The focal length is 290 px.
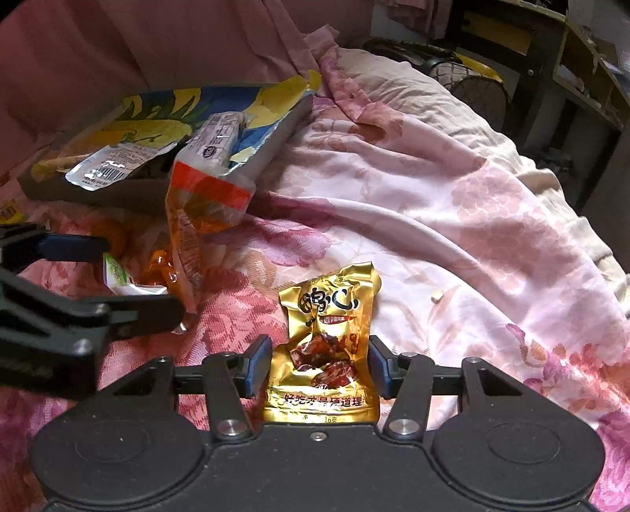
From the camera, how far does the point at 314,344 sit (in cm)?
14.2

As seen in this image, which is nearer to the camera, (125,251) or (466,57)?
(125,251)

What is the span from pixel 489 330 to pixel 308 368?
12.7cm

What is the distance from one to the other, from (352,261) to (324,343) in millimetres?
82

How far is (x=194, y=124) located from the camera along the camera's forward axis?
0.324 m

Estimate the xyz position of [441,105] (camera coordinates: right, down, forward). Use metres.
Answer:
(0.140, -0.190, 0.275)

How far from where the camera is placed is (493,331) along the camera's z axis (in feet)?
0.564

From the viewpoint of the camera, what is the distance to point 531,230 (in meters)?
0.182

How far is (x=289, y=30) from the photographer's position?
384 millimetres

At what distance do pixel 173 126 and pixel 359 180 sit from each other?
0.872 ft

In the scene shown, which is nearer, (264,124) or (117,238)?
(117,238)

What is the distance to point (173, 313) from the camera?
0.124 metres

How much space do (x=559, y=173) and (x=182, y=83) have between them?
1562mm

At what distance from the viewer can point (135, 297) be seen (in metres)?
0.110

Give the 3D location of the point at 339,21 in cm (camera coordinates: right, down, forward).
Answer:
(4.9, -59.0, 50.4)

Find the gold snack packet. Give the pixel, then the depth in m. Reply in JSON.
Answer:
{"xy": [325, 347], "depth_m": 0.141}

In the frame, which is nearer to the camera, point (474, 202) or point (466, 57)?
point (474, 202)

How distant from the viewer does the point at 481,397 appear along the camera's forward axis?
0.063m
